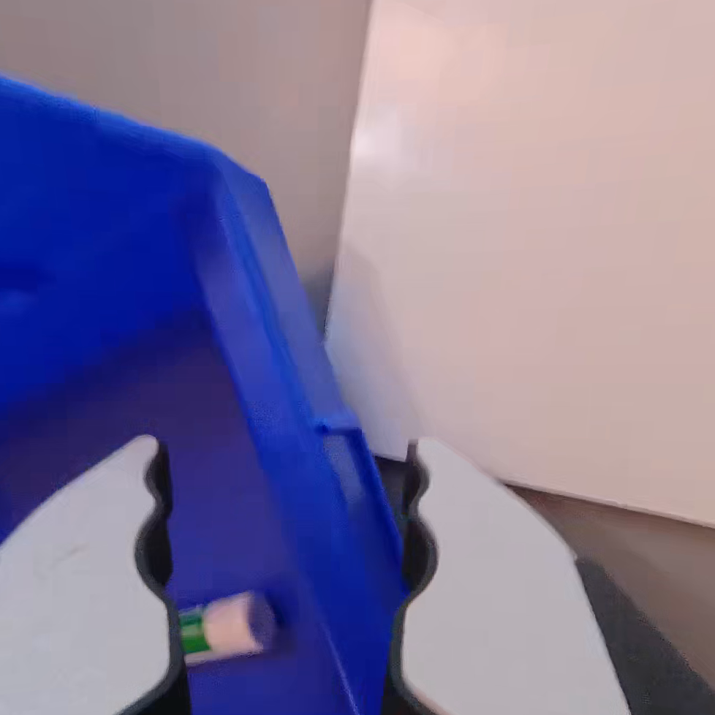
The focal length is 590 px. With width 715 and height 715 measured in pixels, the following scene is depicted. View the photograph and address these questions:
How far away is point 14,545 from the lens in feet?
0.273

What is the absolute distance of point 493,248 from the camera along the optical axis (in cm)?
16.5

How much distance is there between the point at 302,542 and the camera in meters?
0.127

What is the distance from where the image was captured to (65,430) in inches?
8.23

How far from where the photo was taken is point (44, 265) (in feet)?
0.454

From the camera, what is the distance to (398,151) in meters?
0.174

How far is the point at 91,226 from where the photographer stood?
0.134 metres

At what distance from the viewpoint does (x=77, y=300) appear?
15.8 centimetres

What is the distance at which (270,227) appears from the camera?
0.148m
